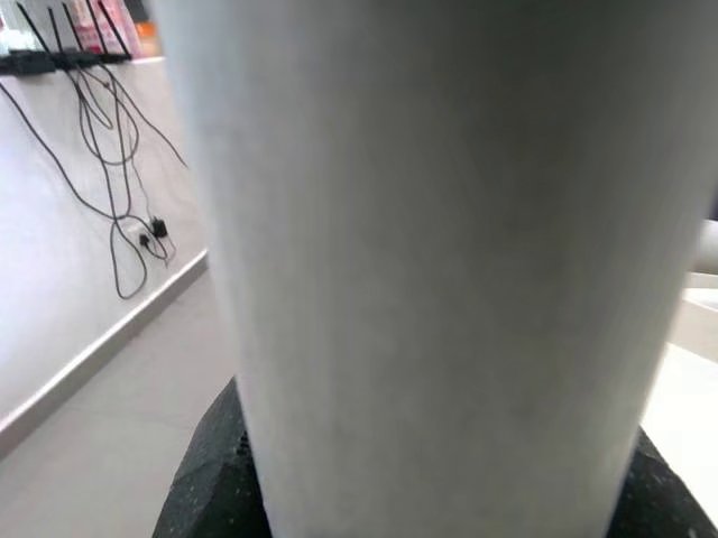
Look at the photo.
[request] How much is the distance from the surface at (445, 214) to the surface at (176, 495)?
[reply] About 0.055 m apart.
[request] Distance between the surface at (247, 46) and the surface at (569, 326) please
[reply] About 0.043 m apart.
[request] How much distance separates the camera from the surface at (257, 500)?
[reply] The surface at (257, 500) sits about 0.065 m away.
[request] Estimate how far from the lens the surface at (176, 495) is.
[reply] It's about 0.064 m away.
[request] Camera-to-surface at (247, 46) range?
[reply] Close to 0.042 m.
